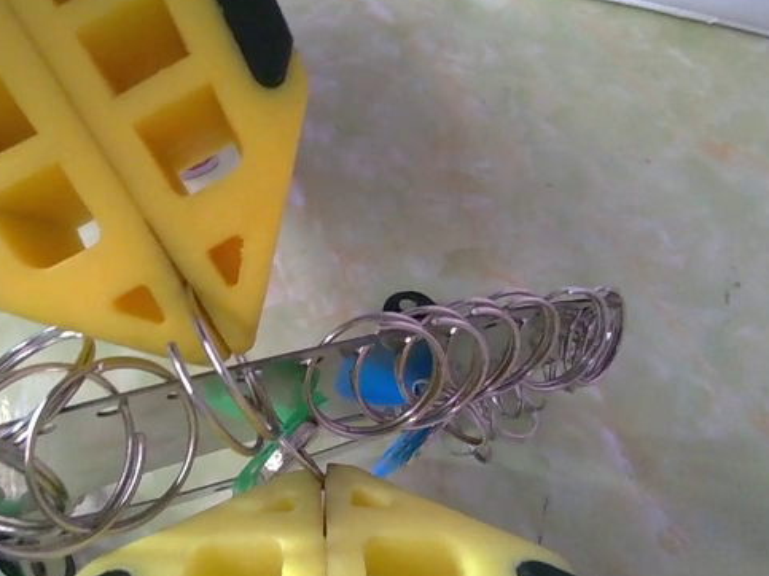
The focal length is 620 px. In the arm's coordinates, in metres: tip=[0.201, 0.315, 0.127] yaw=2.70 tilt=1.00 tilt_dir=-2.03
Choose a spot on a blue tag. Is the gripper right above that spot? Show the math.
Blue tag: pixel (373, 374)
Spot straight below the gripper: (318, 574)
Offset right in the picture ~ 0.010 m
Offset up in the picture ~ 0.023 m
Picture right, in the arm's axes = (cos(yaw), sin(yaw)) = (cos(2.70), sin(2.70)) = (-0.904, 0.427)
Picture up, in the arm's axes = (-sin(yaw), cos(yaw)) = (-0.427, -0.904)
Move = offset right * picture right + offset up * picture up = 0.010 * (-0.904, 0.427) + 0.023 * (-0.427, -0.904) = (-0.019, -0.017) m
Target = tip + move = (0.201, 0.315) + (-0.019, -0.017) = (0.182, 0.298) m
Distance to move = sqrt((-0.019)**2 + (-0.017)**2) = 0.025 m
Lined up (within 0.02 m)? 0.025 >= 0.02, so no
